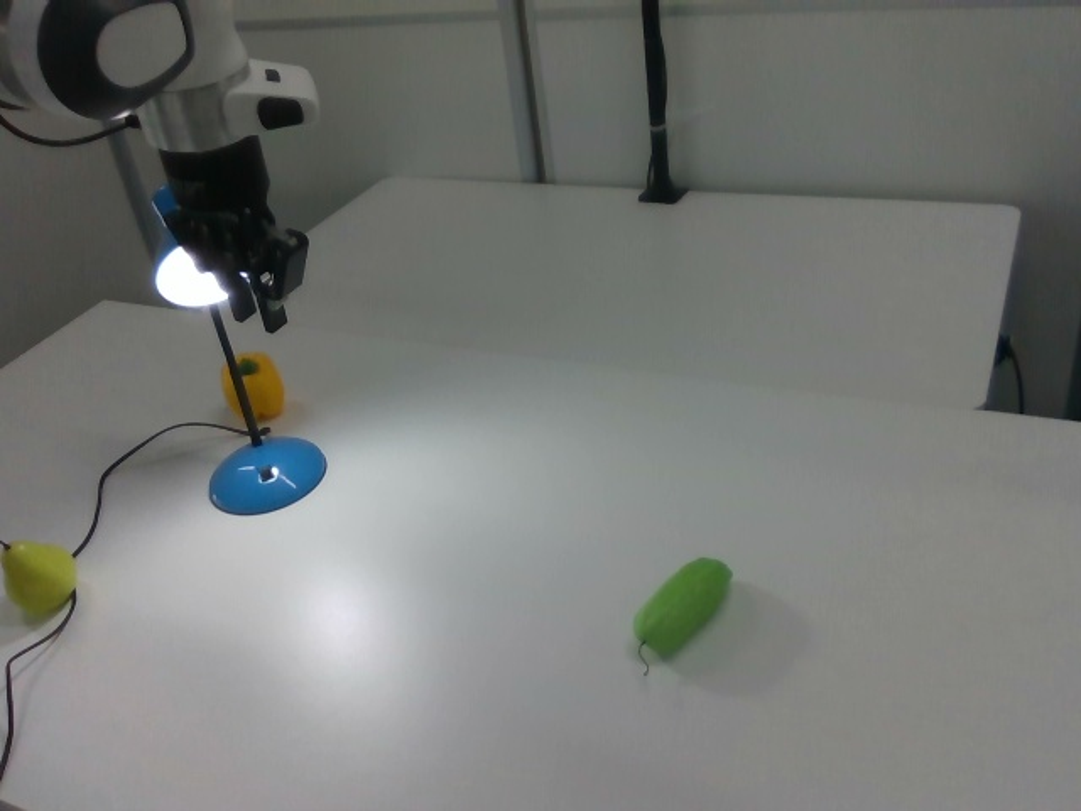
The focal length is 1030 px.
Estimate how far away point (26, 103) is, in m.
0.655
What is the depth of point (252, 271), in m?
0.833
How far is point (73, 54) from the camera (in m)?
0.615
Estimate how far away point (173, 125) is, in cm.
73.2
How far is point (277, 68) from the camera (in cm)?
77.9
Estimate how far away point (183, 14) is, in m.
0.674
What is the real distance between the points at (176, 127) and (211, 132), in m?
0.024
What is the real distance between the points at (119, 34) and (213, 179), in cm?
15.2
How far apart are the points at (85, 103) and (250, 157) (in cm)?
15.6
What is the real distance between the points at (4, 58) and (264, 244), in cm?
24.5
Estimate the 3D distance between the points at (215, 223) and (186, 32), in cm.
18.2
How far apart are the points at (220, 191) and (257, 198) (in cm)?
3.1
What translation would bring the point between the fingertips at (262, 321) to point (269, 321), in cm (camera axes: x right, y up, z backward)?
1.3, -0.2, 2.6
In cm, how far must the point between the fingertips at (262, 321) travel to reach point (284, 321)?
3.1
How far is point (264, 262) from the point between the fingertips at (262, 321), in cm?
7.3
